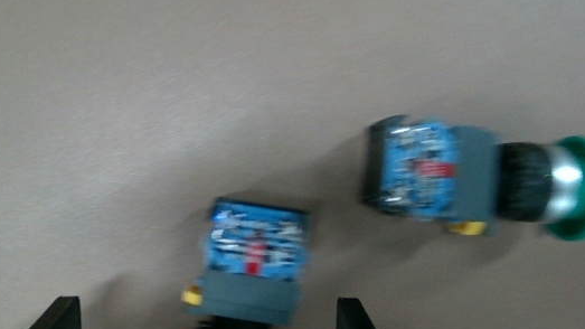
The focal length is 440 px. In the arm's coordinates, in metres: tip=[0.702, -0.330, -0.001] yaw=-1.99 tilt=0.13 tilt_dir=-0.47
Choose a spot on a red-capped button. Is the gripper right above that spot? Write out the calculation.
Red-capped button: pixel (252, 278)
Going straight down, the gripper lands at: (210, 307)
Offset right in the picture ~ 0.015 m
Offset up in the picture ~ 0.015 m
Picture right, in the arm's axes = (cos(yaw), sin(yaw)) = (cos(-1.99), sin(-1.99)) = (-0.407, -0.913)
Picture up, in the arm's axes = (-sin(yaw), cos(yaw)) = (0.913, -0.407)
Move = offset right * picture right + offset up * picture up = 0.015 * (-0.407, -0.913) + 0.015 * (0.913, -0.407) = (0.008, -0.020) m
Goal = tip + move = (0.702, -0.330) + (0.008, -0.020) = (0.710, -0.350) m
Length of the move = sqrt(0.008**2 + (-0.020)**2) = 0.022 m
Lined up (within 0.02 m)? 0.022 >= 0.02, so no
